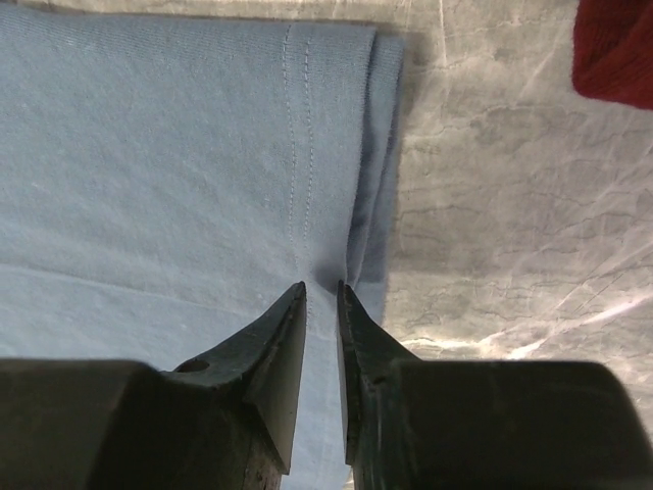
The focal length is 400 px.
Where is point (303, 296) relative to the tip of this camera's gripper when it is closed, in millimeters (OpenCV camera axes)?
(-5, 0, -14)

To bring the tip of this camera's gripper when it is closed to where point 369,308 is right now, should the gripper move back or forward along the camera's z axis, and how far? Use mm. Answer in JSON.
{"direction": "forward", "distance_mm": 22}

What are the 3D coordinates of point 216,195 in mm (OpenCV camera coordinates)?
(-43, -17, 145)

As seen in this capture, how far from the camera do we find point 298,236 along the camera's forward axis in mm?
148

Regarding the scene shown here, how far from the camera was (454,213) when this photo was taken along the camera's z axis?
0.134 meters

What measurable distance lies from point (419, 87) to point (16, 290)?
23.8 cm

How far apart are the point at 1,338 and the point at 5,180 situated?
0.524 ft

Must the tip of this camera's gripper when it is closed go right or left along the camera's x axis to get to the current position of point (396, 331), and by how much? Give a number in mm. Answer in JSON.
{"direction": "right", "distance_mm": 33}

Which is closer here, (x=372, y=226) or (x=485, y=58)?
(x=485, y=58)

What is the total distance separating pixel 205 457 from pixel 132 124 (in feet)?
0.386

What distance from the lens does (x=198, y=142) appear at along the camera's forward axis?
132 millimetres

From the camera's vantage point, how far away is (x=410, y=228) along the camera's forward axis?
141 mm

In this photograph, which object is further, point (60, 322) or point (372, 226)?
point (60, 322)

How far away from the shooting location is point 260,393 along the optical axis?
2.55 inches

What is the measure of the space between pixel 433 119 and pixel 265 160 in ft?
0.177

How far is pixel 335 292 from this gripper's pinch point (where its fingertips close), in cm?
1.4

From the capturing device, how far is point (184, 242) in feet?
0.546

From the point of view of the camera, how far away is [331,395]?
226 millimetres

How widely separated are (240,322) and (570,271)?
0.471 feet

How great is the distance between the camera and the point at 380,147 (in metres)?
0.120

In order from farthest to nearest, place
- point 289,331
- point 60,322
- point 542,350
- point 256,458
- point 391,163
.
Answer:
point 60,322, point 542,350, point 391,163, point 289,331, point 256,458

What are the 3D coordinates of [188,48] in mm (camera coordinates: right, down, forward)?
(-41, -55, 112)

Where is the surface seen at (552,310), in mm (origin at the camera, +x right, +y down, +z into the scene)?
(84, 26, 153)

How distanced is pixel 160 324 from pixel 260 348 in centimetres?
14.8

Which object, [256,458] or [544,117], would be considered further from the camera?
[544,117]

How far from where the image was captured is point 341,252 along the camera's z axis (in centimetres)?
14.7

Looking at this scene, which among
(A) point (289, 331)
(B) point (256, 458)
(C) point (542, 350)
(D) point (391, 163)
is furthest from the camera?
(C) point (542, 350)
